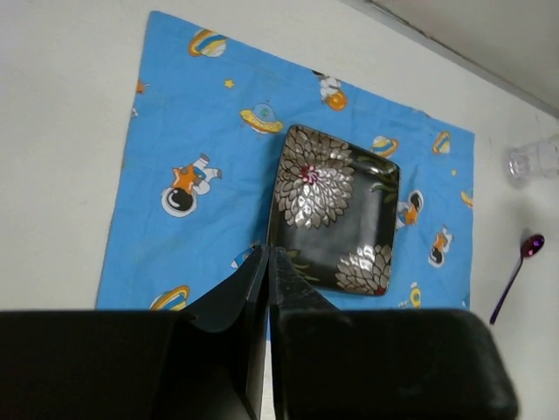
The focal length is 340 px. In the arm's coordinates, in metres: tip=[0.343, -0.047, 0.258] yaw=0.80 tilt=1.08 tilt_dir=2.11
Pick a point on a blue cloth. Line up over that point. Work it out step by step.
Blue cloth: at (201, 149)
Going straight down, the gripper lands at: (178, 258)
Offset right in the picture ~ 0.020 m
Offset up in the picture ~ 0.124 m
Picture right, in the arm's axes = (cos(yaw), sin(yaw)) = (cos(0.80), sin(0.80)) = (0.697, 0.717)
Picture up, in the arm's axes = (-sin(yaw), cos(yaw)) = (-0.717, 0.697)
Move = offset right * picture right + offset up * picture up = 0.020 * (0.697, 0.717) + 0.124 * (-0.717, 0.697) = (-0.075, 0.101) m
New position = tip + move = (0.343, -0.047) + (-0.075, 0.101) = (0.268, 0.054) m
Distance to move = sqrt((-0.075)**2 + 0.101**2) = 0.126 m
Lined up before moving (within 0.02 m)? 0.126 >= 0.02, so no
